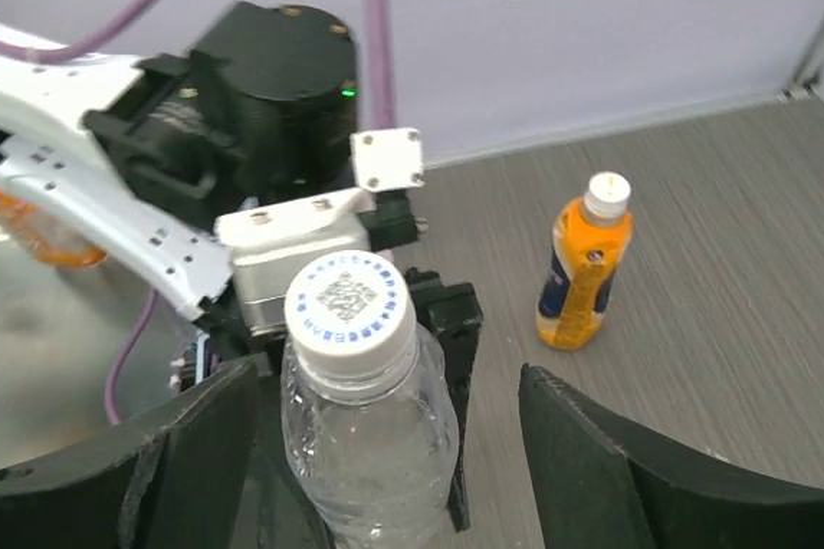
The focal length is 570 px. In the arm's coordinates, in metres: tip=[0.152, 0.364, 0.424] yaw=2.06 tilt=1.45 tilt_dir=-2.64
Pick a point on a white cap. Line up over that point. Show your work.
White cap: at (351, 315)
Going straight down, the gripper lands at: (385, 374)
Gap right in the image ≈ -0.004 m
Gap up in the image ≈ 0.000 m
Image right, in the arm's axes = (cos(yaw), sin(yaw)) = (cos(2.06), sin(2.06)) = (-0.470, 0.883)
Image up, in the arm's axes = (-sin(yaw), cos(yaw)) = (-0.883, -0.470)
Move = gap right · image right + gap up · image up = -0.004 · (-0.470, 0.883) + 0.000 · (-0.883, -0.470) = (0.002, -0.004) m
Goal = tip + move = (0.152, 0.364) + (0.002, -0.004) = (0.154, 0.360) m
Length of the move = √(0.002² + (-0.004)²) = 0.004 m
Lined up to begin with (within 0.02 m)? 0.004 < 0.02, so yes
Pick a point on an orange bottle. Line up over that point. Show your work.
Orange bottle: at (593, 227)
Going straight down, the gripper lands at: (385, 374)
Gap right in the image ≈ 0.133 m
Gap up in the image ≈ 0.222 m
Image right, in the arm's axes = (cos(yaw), sin(yaw)) = (cos(2.06), sin(2.06)) = (-0.470, 0.883)
Image up, in the arm's axes = (-sin(yaw), cos(yaw)) = (-0.883, -0.470)
Move = gap right · image right + gap up · image up = 0.133 · (-0.470, 0.883) + 0.222 · (-0.883, -0.470) = (-0.259, 0.013) m
Goal = tip + move = (0.152, 0.364) + (-0.259, 0.013) = (-0.107, 0.377) m
Length of the move = √((-0.259)² + 0.013²) = 0.259 m
Lined up to begin with (within 0.02 m)? 0.259 ≥ 0.02, so no
